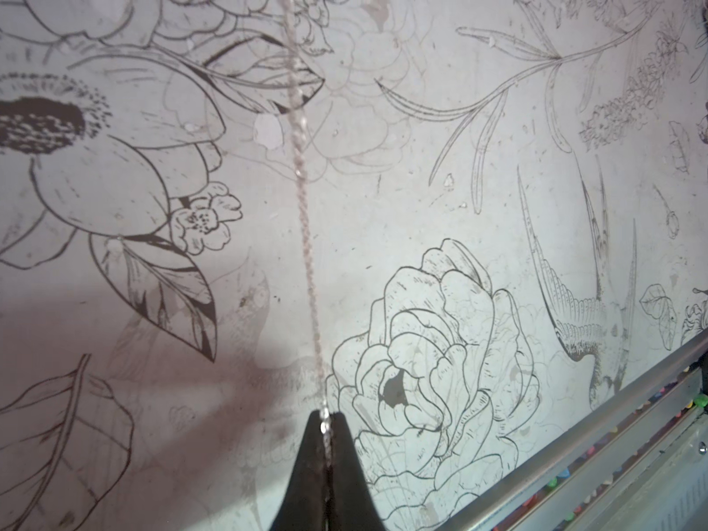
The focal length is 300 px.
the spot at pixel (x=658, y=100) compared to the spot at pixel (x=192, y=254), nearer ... the spot at pixel (x=192, y=254)
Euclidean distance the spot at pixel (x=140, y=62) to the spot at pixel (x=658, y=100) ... 33.9 cm
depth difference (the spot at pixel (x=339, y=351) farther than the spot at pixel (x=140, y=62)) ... 3.7 cm
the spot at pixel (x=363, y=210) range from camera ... 12.7 cm
